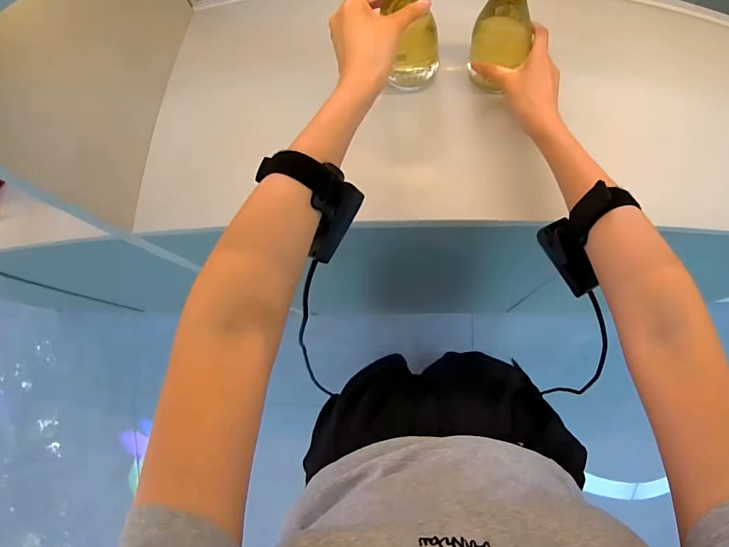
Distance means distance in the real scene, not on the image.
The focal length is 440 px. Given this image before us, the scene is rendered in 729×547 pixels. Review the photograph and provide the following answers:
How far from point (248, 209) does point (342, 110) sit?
10.9 centimetres

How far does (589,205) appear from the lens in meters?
0.299

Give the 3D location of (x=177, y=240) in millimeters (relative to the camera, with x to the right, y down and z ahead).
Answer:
(-232, -42, 508)

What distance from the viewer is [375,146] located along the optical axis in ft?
1.580

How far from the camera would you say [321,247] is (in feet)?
1.182

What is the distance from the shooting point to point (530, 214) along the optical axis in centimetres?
45.5

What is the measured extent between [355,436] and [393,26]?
37.8 cm

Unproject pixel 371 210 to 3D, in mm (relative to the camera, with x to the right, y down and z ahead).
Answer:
(7, -68, 472)

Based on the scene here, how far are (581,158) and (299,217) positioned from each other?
231 mm

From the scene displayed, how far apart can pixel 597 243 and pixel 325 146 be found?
0.218 meters

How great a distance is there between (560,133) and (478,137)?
13.6cm

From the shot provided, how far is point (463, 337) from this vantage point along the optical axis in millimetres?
1306

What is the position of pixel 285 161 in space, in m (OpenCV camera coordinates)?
(-0.058, -0.080, 0.305)

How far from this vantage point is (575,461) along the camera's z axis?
37.7cm

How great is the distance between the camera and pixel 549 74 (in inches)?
14.80

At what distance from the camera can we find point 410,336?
1.332m

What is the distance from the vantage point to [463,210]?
0.460 meters
